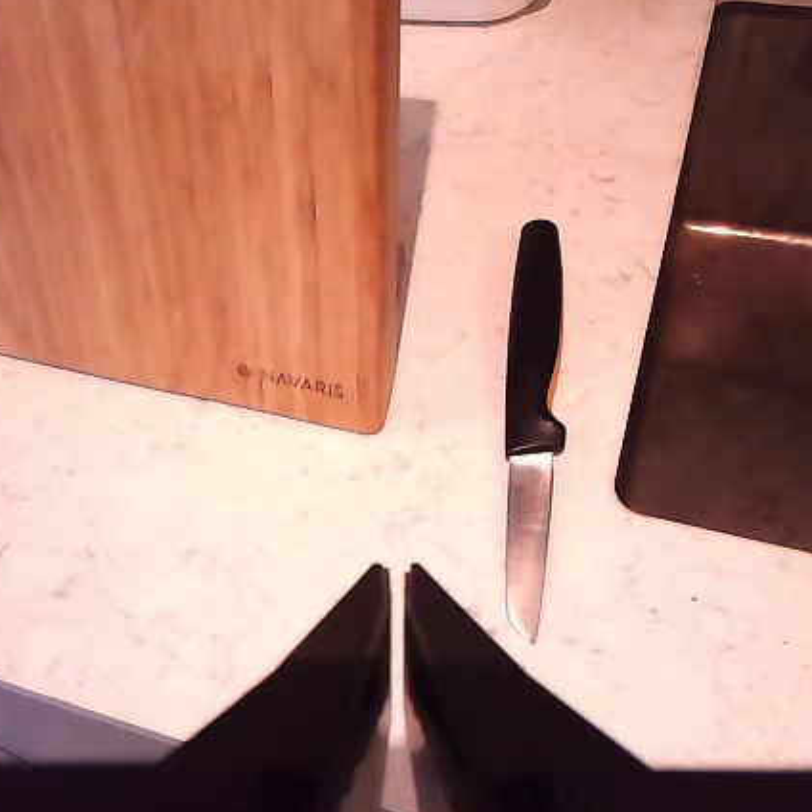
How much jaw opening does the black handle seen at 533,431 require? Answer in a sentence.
I'd say 0.8 in.
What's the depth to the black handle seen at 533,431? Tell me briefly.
Around 14.1 in.
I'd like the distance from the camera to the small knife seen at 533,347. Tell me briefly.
14.9 in or so.
